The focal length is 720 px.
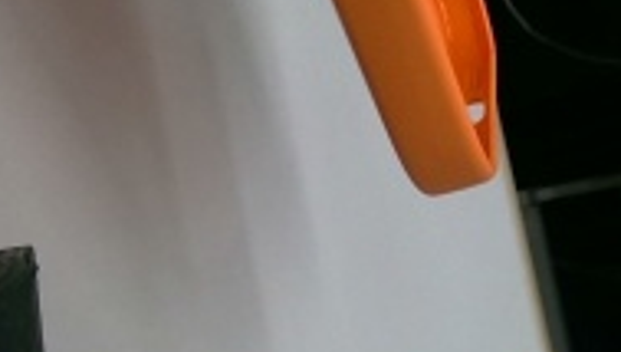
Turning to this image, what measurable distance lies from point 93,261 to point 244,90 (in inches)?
3.12

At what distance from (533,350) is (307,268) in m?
0.234

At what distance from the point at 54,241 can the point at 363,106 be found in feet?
0.517

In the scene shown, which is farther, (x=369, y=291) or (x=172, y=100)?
(x=369, y=291)

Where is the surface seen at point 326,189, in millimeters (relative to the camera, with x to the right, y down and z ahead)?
(6, 5, 239)

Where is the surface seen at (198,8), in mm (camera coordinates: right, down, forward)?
(-31, -46, 200)

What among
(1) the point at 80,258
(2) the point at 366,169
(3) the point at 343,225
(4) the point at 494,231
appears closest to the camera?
(1) the point at 80,258

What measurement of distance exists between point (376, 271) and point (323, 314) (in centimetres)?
4.3

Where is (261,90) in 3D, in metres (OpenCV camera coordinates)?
(-0.015, -0.026, 0.218)

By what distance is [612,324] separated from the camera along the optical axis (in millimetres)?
1615

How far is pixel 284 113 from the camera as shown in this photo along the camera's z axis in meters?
0.227

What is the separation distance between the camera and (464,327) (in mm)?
319

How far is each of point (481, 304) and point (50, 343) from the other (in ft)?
0.824

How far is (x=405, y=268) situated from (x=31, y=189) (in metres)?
0.170

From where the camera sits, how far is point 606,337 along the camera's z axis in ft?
5.340

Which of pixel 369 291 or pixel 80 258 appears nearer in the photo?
pixel 80 258

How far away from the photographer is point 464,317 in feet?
1.054

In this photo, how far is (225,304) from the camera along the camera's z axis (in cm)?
18.1

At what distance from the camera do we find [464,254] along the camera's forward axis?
339 millimetres

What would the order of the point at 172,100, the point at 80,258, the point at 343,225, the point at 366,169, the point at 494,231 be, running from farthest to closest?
the point at 494,231 → the point at 366,169 → the point at 343,225 → the point at 172,100 → the point at 80,258

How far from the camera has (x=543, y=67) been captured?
1460 millimetres

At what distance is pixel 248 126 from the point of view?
0.208 meters

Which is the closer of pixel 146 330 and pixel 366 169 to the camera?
pixel 146 330
